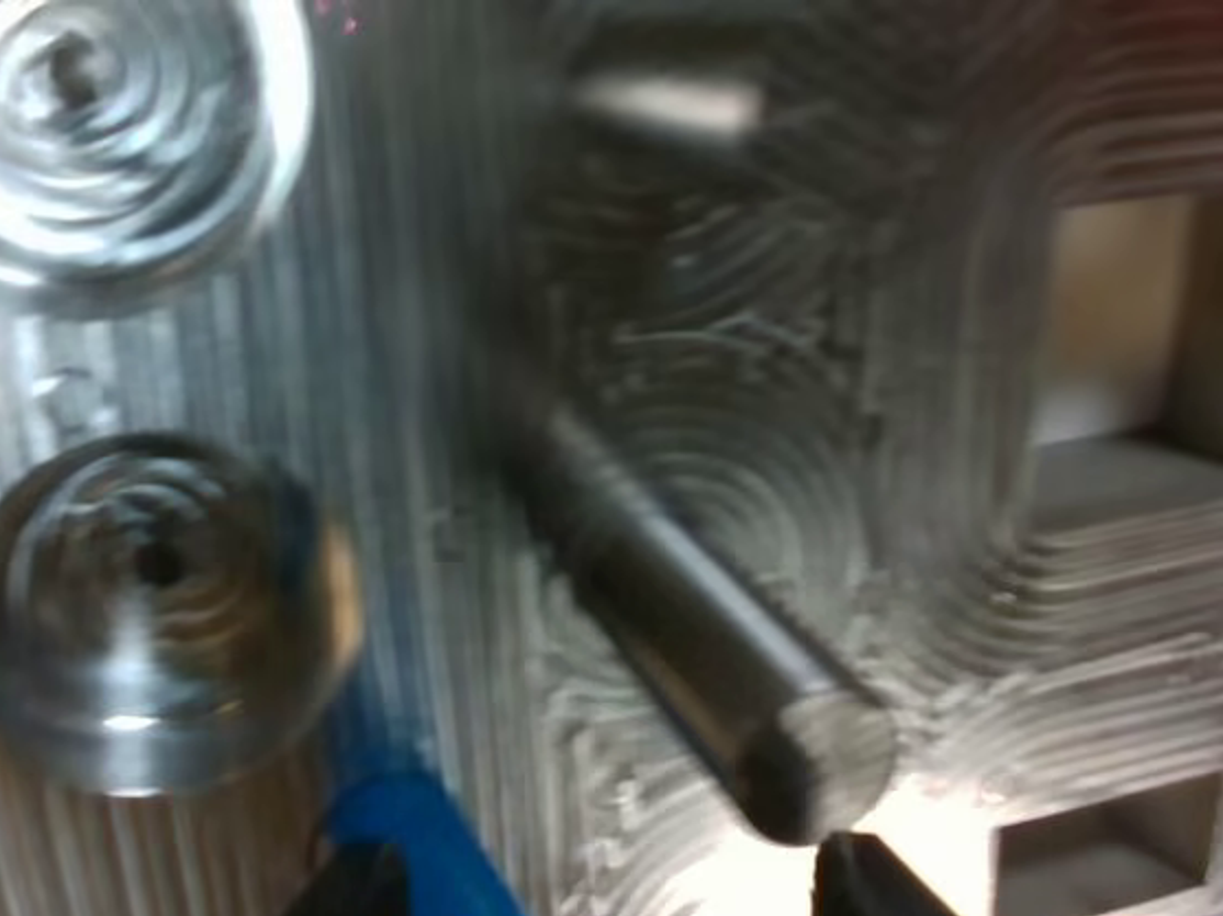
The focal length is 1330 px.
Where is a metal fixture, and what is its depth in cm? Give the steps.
Pixel: (161, 616)
Opposite edges: (94, 789), (217, 450)
Size in the image = sqrt((217 - 94)**2 + (789 - 450)**2) = 361 px
Actual size ~ 4.1 cm
Depth = focal length * actual size / size in the image = 1330 * 4.1 / 361 = 15.1 cm
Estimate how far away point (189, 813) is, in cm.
15.1
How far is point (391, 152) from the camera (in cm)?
12.9
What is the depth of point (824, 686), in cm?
11.7
